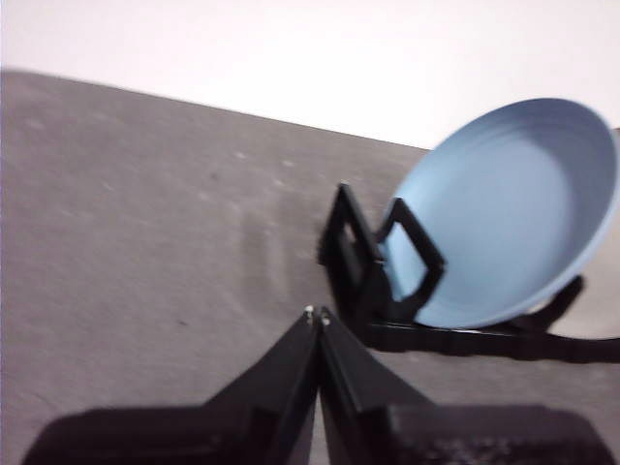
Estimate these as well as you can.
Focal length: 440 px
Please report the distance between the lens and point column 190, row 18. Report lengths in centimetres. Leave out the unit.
66.0
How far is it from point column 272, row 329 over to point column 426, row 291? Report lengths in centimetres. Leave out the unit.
11.2
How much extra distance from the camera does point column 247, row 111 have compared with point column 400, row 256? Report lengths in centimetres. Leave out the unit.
34.3
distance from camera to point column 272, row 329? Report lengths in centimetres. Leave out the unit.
31.3
